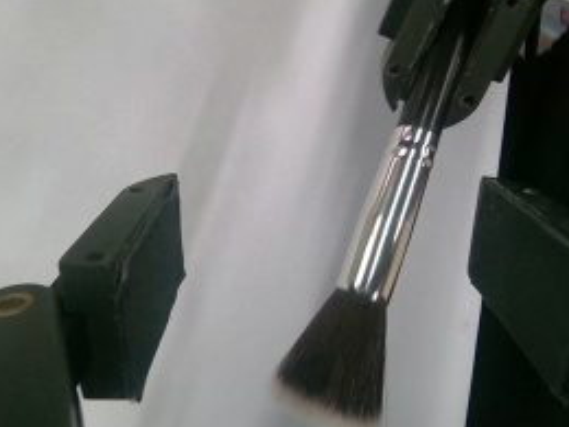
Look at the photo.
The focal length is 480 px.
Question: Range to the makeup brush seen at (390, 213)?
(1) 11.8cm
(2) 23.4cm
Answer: 1

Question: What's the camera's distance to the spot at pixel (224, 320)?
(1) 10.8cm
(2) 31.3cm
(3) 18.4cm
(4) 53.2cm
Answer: 3

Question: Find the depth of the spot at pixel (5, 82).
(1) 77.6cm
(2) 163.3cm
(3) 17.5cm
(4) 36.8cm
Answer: 3

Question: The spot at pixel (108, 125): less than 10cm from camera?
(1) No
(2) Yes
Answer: 1

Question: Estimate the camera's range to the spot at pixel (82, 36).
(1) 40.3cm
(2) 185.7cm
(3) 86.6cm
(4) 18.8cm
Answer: 4

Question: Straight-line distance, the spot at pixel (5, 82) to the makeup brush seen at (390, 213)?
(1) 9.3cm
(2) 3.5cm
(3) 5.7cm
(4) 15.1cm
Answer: 4

